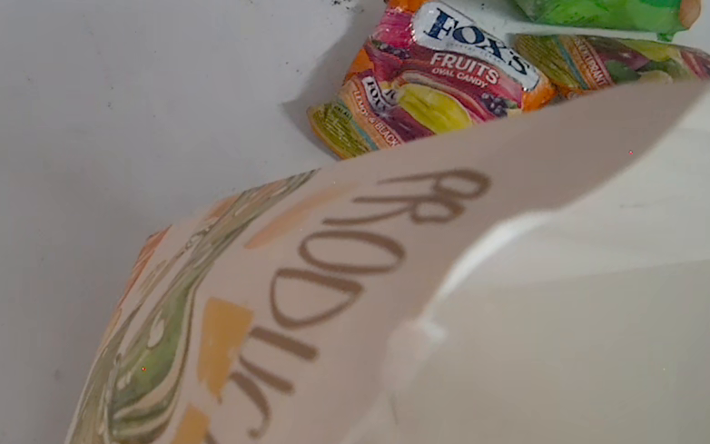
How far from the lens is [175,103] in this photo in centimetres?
40.3

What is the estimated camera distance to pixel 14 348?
0.300 metres

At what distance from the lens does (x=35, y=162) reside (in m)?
0.345

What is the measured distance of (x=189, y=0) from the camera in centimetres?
44.2

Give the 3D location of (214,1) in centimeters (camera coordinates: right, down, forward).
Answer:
(-10.4, -15.4, 45.0)

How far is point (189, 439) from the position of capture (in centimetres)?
9.5

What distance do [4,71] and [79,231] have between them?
120 millimetres

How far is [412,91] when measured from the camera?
1.445 ft

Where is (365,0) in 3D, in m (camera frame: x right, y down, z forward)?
(0.002, -0.161, 0.507)

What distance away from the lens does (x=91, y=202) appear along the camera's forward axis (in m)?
0.351

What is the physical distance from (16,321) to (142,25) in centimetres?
21.9

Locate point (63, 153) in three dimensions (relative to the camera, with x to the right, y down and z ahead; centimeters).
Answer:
(-18.1, -4.1, 35.5)

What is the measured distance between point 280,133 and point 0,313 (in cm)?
21.5

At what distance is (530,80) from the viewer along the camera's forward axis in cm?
47.8

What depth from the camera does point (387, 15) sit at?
0.476 meters

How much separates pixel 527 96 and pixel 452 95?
0.196ft
